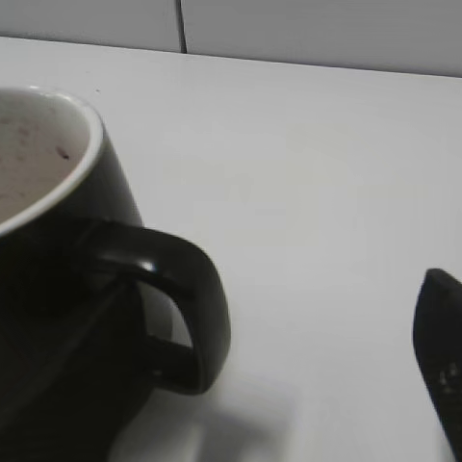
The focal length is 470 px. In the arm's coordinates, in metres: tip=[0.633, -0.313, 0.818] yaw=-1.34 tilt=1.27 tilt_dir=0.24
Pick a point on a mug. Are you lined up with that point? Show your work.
Mug: pixel (70, 360)
Spot straight below the gripper: (287, 410)
Gap right in the image ≈ -0.037 m
Gap up in the image ≈ -0.028 m, ignoring height (the point only appears above the landing spot because of the viewpoint)
Image right, in the arm's axes = (cos(yaw), sin(yaw)) = (cos(-1.34), sin(-1.34)) = (0.229, -0.973)
Image up, in the arm's axes = (-sin(yaw), cos(yaw)) = (0.973, 0.229)
Move = gap right × image right + gap up × image up = -0.037 × (0.229, -0.973) + (-0.028) × (0.973, 0.229) = (-0.036, 0.030) m
Target = tip + move = (0.633, -0.313) + (-0.036, 0.030) = (0.597, -0.283) m
Length of the move = √((-0.036)² + 0.030²) = 0.047 m
Lined up (within 0.02 m)? 0.047 ≥ 0.02, so no
